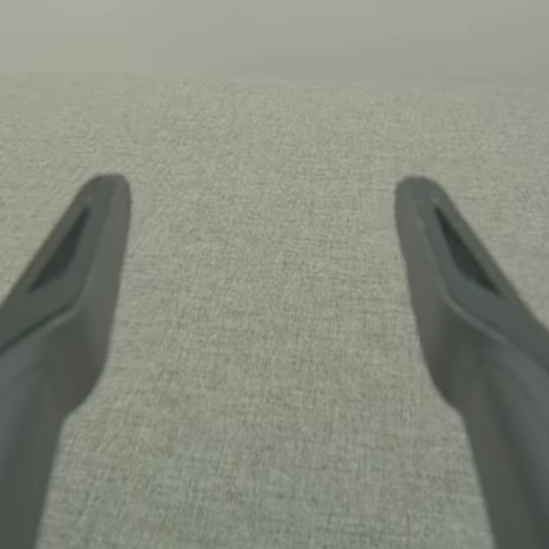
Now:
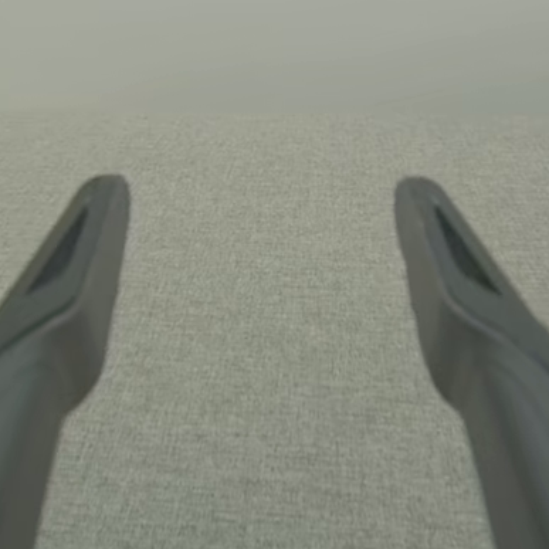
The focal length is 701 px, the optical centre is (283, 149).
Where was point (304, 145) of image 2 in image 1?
[364, 120]
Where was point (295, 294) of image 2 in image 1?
[355, 307]
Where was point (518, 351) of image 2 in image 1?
on the gripper
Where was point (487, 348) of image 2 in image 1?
on the gripper
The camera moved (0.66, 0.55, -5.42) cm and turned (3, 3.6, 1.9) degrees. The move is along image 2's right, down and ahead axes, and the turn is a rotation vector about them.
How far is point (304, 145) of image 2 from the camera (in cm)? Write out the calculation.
In image 1: (364, 120)
Lens distortion: small
Without the rotation = (364, 120) rotated by (-3, -3.6, -1.9) degrees = (319, 155)
Parallax in x = 319 - 304 = 15 px
Pixels from centre = 319 - 283 = 36 px
Depth = (focal length * move right - pixels from centre * move ahead) / parallax = (701 * 0.66 - 36 * (-5.42)) / 15 = (462.66 - (-195.12)) / 15 = 657.78 / 15 = 43.9 cm
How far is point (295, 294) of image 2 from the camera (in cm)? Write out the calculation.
In image 1: (355, 307)
Lens distortion: small
Without the rotation = (355, 307) rotated by (-3, -3.6, -1.9) degrees = (317, 343)
Parallax in y = 343 - 294 = 49 px
Pixels from centre = 343 - 149 = 194 px
Depth = (focal length * move down - pixels from centre * move ahead) / parallax = (701 * 0.55 - 194 * (-5.42)) / 49 = (385.55 - (-1051.48)) / 49 = 1437.03 / 49 = 29.3 cm
